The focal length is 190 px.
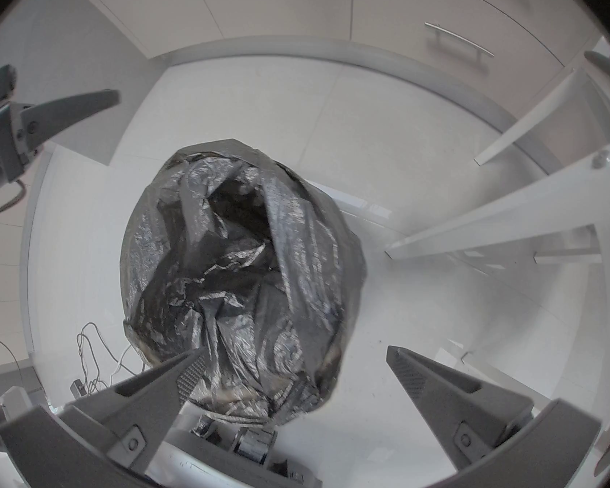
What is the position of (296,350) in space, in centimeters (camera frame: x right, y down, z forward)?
(-0.5, 7.7, 12.4)

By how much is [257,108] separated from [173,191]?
0.44 metres

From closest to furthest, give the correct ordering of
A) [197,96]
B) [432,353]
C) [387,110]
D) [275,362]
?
[275,362] < [432,353] < [387,110] < [197,96]

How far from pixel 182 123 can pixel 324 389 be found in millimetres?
721

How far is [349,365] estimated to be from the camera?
352mm

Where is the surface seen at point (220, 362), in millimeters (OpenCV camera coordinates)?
(-71, 101, 133)

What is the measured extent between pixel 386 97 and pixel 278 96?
0.937 ft

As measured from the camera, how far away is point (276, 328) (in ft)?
0.44

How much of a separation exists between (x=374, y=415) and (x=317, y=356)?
0.41 meters

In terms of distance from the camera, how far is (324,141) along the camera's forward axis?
0.41 m

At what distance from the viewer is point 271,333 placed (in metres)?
0.13

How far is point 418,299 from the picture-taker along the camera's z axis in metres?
0.35

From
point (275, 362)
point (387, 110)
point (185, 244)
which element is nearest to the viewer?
point (275, 362)

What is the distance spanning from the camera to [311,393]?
13.0 centimetres

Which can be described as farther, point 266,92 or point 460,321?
point 266,92

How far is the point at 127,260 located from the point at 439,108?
0.72 m

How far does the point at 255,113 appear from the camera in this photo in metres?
0.43

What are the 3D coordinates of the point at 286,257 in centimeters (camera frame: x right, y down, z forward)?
(-1.2, 0.9, 12.5)

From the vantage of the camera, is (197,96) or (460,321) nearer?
(460,321)

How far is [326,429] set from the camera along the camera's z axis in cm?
33.3

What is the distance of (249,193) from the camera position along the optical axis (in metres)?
0.14

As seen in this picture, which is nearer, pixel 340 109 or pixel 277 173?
pixel 277 173

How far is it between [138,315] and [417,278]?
1.503 ft
